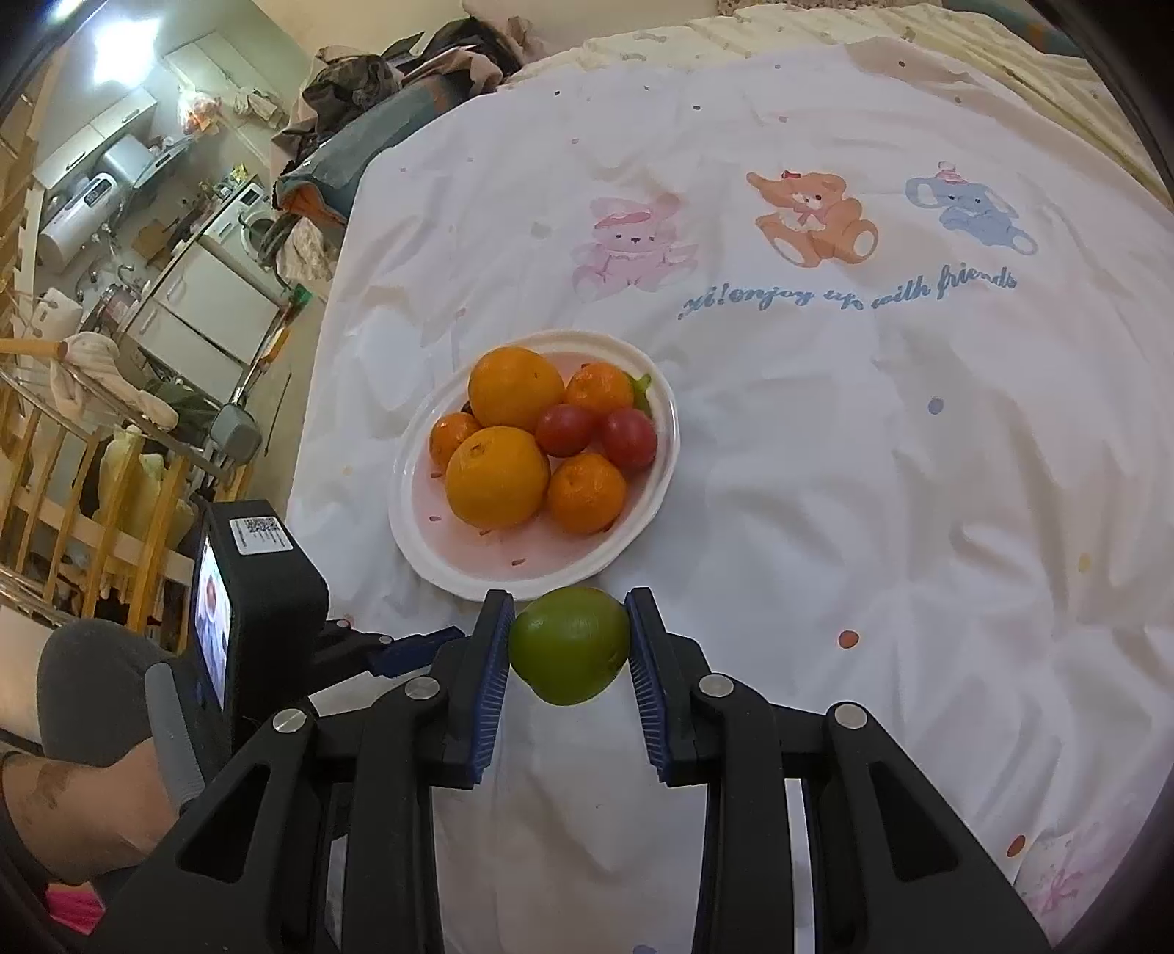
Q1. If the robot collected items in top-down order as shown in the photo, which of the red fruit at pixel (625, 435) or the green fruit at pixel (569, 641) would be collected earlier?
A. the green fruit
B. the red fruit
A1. B.

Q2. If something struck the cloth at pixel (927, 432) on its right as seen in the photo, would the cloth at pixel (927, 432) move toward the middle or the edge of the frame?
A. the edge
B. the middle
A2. B.

